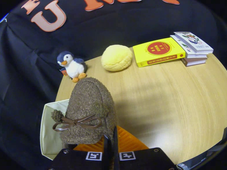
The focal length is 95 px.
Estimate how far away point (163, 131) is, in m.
0.279
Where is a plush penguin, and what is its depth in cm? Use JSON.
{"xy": [72, 66], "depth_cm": 53.7}
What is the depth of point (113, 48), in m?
0.461
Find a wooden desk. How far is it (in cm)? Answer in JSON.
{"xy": [178, 102], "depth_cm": 31.3}
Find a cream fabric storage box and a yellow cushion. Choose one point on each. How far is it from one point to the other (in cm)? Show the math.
Cream fabric storage box: at (49, 131), depth ~ 28.5 cm
Yellow cushion: at (116, 57), depth ~ 43.8 cm
Offset across the image ~ 46.2 cm
Depth offset = 43.8 - 28.5 = 15.3 cm
Total distance = sqrt(offset across the image**2 + depth offset**2) = sqrt(46.2**2 + 15.3**2) = 48.7 cm
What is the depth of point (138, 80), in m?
0.443
